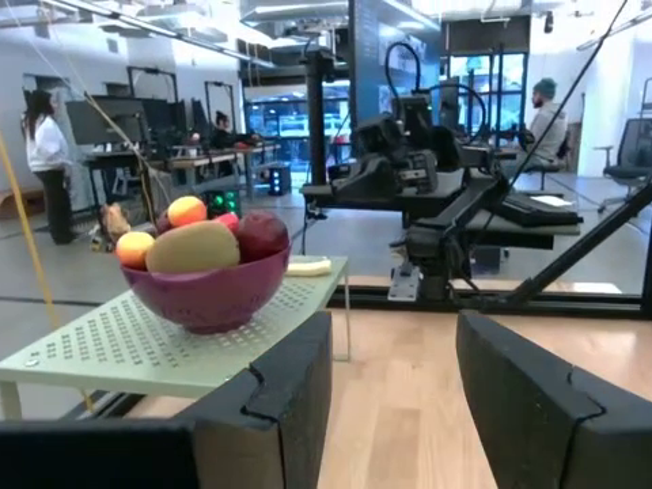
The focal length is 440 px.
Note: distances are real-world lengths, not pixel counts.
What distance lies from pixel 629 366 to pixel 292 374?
0.668 meters

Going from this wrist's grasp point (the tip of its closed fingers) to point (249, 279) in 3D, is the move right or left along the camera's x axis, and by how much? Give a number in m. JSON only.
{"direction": "left", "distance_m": 0.078}

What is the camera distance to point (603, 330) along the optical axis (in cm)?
66.7

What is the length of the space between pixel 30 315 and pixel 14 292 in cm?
47.1

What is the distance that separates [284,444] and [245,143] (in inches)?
198.34

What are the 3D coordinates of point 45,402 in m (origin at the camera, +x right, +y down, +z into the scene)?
(-1.237, 0.700, 1.989)

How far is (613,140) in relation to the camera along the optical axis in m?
4.251

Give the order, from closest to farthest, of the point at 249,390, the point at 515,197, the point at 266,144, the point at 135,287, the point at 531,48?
the point at 249,390, the point at 135,287, the point at 515,197, the point at 531,48, the point at 266,144

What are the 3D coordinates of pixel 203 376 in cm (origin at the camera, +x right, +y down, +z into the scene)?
(-9.0, 9.8, 32.7)

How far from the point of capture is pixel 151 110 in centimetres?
451.6

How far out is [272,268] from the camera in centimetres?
38.1

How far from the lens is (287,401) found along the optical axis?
0.211 ft

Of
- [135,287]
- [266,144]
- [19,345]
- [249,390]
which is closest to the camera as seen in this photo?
[249,390]

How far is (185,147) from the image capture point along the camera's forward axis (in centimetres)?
463.8

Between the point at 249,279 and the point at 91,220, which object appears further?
the point at 91,220

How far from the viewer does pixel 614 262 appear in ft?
9.128

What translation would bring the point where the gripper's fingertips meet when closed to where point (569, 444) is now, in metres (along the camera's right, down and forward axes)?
(0.017, 0.007, -0.051)

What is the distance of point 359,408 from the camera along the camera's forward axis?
1.722 ft

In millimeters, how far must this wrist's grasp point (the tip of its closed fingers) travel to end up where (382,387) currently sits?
486

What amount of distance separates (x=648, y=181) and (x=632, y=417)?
77.2 cm

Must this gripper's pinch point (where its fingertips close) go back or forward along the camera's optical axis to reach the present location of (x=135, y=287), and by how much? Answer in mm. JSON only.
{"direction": "forward", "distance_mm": 248}

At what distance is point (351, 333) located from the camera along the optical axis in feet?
2.348

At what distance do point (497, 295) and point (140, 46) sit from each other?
5.295m

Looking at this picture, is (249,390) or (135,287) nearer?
(249,390)

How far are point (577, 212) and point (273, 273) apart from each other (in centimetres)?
99.3

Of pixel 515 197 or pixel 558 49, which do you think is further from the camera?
pixel 558 49

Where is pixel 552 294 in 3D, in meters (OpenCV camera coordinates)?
(0.414, 0.091, 0.778)
